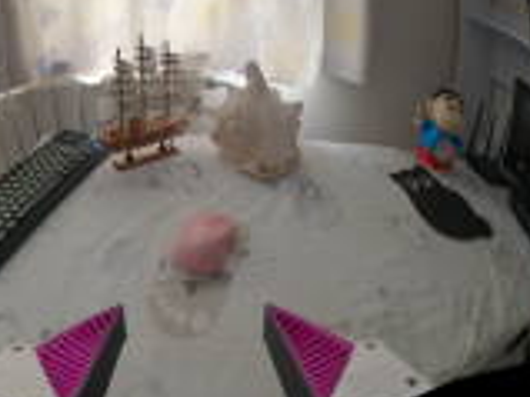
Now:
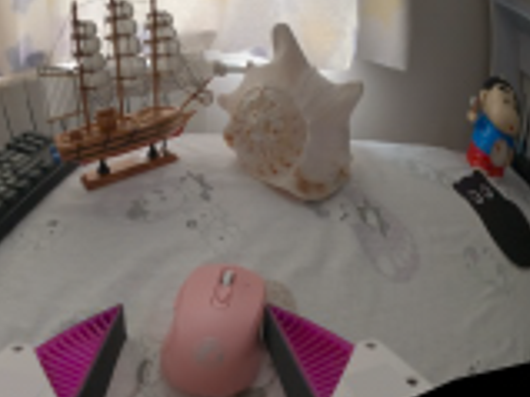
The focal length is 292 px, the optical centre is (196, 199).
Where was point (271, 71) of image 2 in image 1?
[244, 94]
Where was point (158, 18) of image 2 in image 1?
[170, 57]
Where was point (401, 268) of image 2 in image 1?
[325, 221]
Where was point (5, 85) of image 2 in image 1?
[33, 88]
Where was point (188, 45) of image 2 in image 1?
[186, 63]
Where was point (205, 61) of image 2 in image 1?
[199, 78]
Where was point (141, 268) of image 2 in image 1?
[160, 213]
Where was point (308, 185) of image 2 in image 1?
[265, 169]
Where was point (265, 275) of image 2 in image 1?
[233, 218]
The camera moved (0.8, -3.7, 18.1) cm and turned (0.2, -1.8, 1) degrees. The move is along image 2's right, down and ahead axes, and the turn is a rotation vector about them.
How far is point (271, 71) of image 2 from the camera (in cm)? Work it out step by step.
Same point in image 1: (244, 94)
Lens distortion: too large to triangulate
Depth ≈ 32.4 cm
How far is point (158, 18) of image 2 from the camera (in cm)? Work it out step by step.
Same point in image 1: (170, 57)
Lens distortion: too large to triangulate
Depth ≈ 28.7 cm
